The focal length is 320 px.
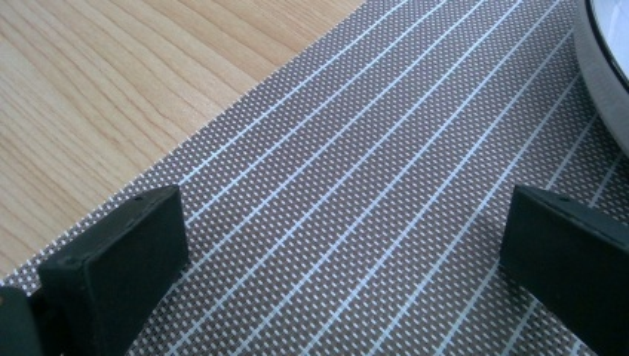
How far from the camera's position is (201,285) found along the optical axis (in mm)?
92

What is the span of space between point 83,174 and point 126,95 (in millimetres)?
35

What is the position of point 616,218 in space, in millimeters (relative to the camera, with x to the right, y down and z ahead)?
(94, 13, 100)

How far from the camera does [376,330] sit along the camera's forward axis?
8.6cm

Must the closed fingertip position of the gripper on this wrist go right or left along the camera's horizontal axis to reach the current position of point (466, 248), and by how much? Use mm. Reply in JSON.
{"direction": "right", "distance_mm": 37}

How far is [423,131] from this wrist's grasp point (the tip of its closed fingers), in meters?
0.04

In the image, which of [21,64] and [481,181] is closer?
[481,181]

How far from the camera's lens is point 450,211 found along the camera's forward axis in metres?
0.10

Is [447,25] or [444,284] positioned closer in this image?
[444,284]

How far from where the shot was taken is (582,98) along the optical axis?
12.1cm

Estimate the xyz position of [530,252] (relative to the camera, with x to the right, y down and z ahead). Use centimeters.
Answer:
(5.0, 1.7, 7.4)

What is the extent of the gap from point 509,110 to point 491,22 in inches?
1.92

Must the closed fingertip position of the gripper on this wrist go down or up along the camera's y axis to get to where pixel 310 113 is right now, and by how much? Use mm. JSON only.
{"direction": "up", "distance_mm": 30}

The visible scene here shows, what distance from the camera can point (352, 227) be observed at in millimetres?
99

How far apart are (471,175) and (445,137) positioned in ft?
0.05

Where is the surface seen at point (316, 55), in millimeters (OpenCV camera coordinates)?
(1, -50, 133)

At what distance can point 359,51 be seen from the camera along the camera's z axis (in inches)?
5.26

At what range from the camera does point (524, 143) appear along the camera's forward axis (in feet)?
0.37

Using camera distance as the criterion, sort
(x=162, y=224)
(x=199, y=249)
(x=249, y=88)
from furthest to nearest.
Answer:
(x=249, y=88), (x=199, y=249), (x=162, y=224)

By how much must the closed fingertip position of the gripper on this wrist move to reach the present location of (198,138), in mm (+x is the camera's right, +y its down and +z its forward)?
(-50, -20, 2)

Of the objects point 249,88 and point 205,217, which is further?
point 249,88

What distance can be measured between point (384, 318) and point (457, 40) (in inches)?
4.54

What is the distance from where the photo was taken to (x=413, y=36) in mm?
137

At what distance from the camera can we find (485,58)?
0.13m

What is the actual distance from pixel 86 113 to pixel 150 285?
0.09 metres

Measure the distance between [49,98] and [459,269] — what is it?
158 mm

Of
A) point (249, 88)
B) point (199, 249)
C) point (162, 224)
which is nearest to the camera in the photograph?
point (162, 224)
